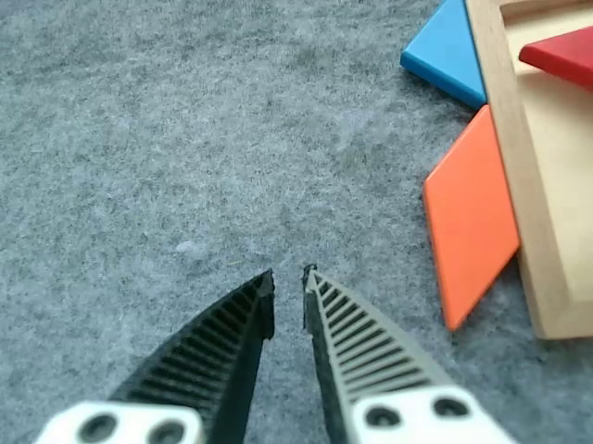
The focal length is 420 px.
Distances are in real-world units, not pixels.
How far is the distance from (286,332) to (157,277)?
0.176 feet

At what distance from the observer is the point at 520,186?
0.13 metres

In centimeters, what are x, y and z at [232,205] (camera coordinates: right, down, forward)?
(-2.5, -0.6, 16.0)

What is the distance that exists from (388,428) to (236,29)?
16.1 cm

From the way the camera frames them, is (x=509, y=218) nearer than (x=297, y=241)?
Yes

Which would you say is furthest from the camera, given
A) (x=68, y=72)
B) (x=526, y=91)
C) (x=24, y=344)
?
(x=68, y=72)

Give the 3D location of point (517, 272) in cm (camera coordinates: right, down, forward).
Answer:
(7.1, 1.6, 13.5)

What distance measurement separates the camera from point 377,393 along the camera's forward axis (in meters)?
0.08

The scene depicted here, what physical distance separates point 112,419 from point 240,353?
0.102ft

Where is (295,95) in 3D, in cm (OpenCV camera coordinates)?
(-0.1, -5.0, 16.4)

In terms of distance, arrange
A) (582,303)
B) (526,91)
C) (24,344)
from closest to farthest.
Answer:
(582,303) < (526,91) < (24,344)

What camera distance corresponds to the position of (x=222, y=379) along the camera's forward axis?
9.0 centimetres

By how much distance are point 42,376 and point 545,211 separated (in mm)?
188

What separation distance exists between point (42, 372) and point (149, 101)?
0.12 metres

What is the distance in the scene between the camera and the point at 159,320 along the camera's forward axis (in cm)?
15.5

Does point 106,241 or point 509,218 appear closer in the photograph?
point 509,218

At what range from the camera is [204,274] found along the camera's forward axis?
156mm

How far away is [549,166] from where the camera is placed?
138 millimetres

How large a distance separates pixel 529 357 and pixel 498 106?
8.1 cm

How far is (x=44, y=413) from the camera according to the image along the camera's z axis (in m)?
0.16

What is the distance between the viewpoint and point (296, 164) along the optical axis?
0.519 ft

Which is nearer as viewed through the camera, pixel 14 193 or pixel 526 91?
pixel 526 91

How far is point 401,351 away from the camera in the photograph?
9.2 centimetres
